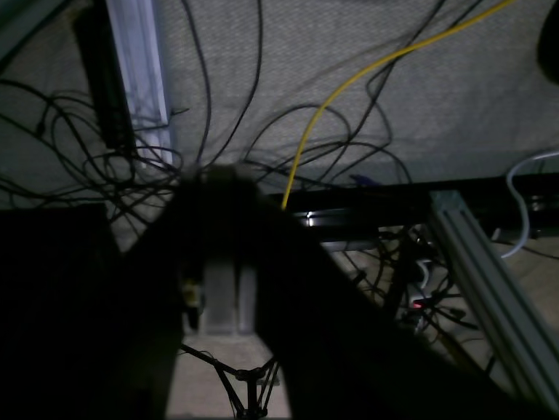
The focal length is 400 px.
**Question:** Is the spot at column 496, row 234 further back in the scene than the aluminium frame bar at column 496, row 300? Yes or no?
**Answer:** yes

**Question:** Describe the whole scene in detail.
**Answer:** The view is dim, with a dark, blurry gripper shape reaching up from the bottom centre. Behind it is a grey textured surface with many tangled black cables, a yellow cable curving across the top and a pale cable at the right. Metal frame bars stand at the upper left and lower right, and a dark horizontal beam runs across the right side.

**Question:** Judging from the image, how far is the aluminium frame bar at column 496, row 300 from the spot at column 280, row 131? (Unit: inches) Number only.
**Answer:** 16.9

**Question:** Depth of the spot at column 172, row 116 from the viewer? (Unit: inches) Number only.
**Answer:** 26.3

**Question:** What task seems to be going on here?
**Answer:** No clear task is visible

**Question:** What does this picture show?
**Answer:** It shows a dark, out-of-focus gripper in front of metal frame bars and a messy tangle of cables on a grey surface.

